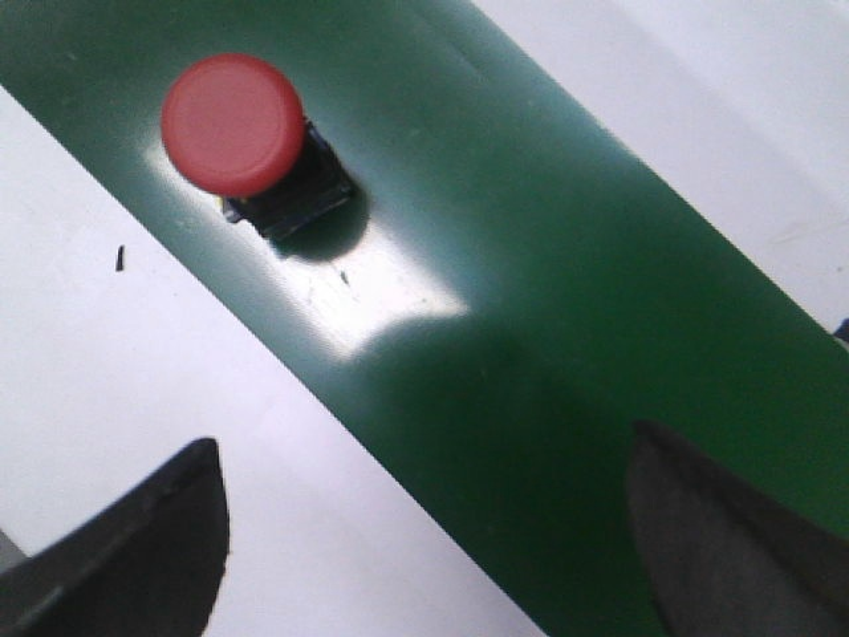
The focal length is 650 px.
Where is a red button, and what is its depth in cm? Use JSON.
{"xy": [231, 112], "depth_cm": 14.2}
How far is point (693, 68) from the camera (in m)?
0.32
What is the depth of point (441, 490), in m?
0.24
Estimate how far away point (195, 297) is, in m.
0.32
